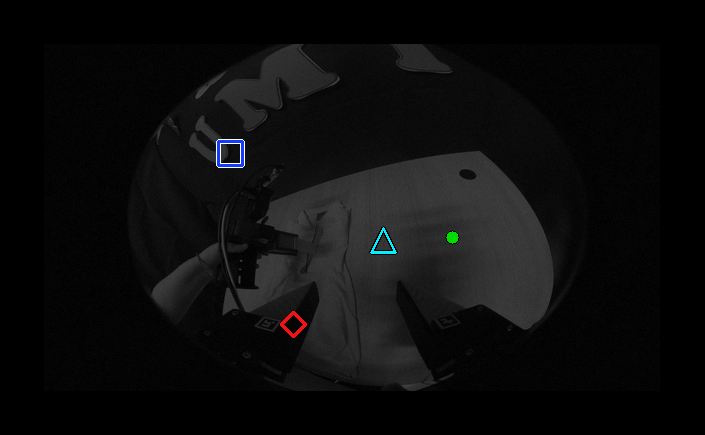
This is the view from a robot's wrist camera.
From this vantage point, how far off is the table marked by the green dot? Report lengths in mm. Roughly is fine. 283
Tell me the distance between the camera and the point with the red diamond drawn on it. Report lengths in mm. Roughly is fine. 74
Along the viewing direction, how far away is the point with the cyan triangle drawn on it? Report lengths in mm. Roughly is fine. 354
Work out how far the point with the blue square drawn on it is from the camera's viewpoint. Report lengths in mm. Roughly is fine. 441
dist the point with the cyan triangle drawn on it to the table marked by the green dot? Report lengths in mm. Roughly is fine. 163
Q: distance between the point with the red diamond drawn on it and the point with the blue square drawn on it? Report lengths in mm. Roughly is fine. 731
